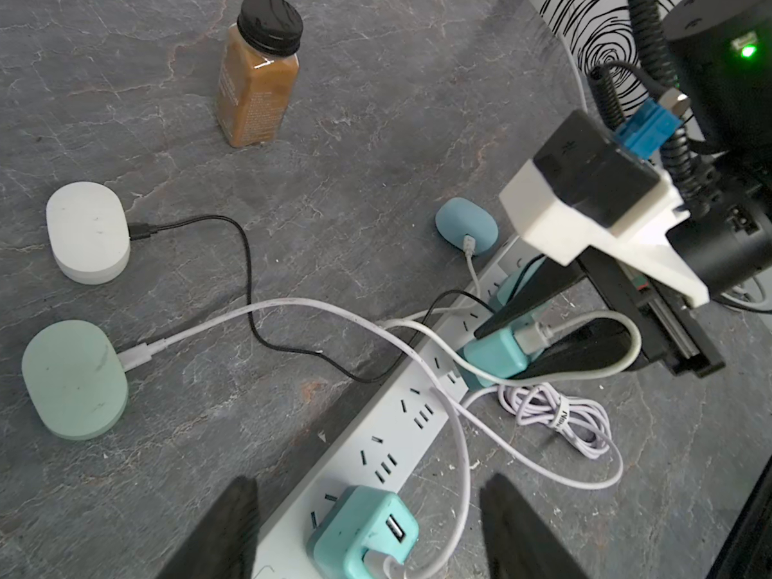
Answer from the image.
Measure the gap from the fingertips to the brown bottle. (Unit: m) I estimate 0.269 m.
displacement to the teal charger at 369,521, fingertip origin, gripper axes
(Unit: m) 0.001 m right, 0.114 m down and 0.064 m forward to get there.
